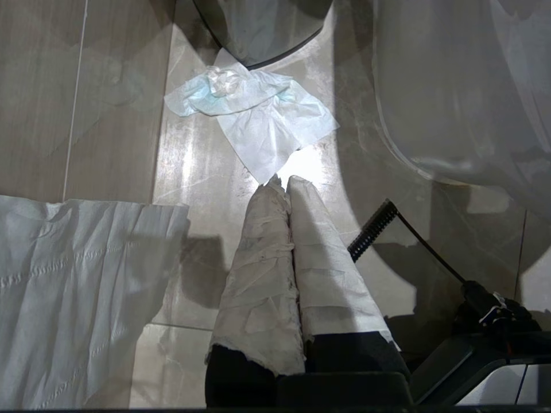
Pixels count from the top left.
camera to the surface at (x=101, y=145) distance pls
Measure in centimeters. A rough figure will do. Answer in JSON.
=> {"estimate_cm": 40}
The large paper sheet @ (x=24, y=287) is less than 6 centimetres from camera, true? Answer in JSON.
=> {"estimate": false}
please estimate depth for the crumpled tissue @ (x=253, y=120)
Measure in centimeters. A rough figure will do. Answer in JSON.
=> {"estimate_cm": 61}
